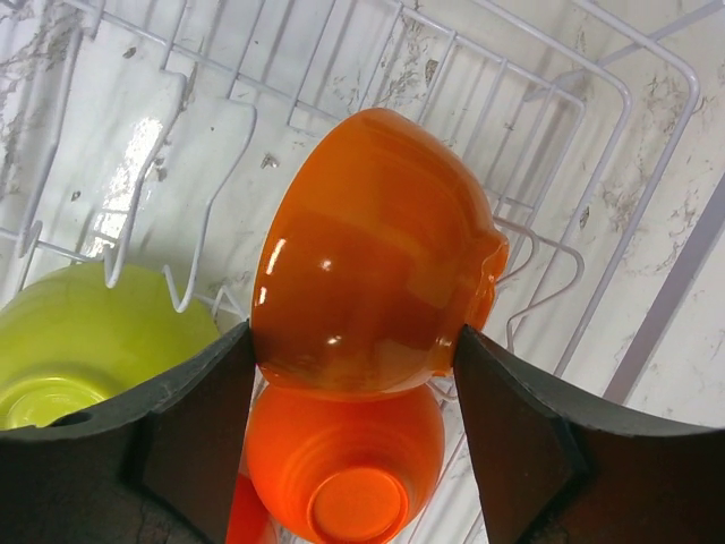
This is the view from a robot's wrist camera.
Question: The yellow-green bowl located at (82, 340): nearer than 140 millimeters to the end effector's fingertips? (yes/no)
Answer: Yes

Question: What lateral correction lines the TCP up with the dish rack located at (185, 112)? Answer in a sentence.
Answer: The off-center distance of the dish rack from the gripper centerline is 88 millimeters to the left.

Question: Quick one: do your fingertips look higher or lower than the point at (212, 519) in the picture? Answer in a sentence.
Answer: In the picture, the fingertips appear higher than the point at (212, 519).

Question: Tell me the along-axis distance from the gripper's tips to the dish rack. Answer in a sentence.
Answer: Along the tool axis, the dish rack sits beyond the tool tip by 132 millimeters.

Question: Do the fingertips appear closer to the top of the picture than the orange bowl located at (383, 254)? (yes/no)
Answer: No.

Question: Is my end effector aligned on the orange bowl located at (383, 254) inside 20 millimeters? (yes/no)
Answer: No

